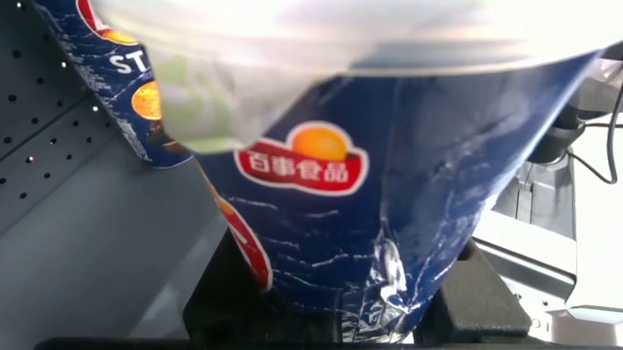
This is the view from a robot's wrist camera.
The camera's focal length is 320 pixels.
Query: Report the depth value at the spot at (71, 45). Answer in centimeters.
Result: 23.4
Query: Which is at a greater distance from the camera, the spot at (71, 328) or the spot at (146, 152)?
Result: spot at (146, 152)
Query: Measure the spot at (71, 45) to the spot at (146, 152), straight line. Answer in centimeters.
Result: 10.8
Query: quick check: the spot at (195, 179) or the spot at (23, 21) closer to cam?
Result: spot at (23, 21)
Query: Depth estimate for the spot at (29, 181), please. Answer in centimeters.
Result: 28.3
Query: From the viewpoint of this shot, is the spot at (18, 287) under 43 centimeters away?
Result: Yes
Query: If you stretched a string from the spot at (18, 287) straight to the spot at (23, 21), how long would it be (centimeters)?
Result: 20.5
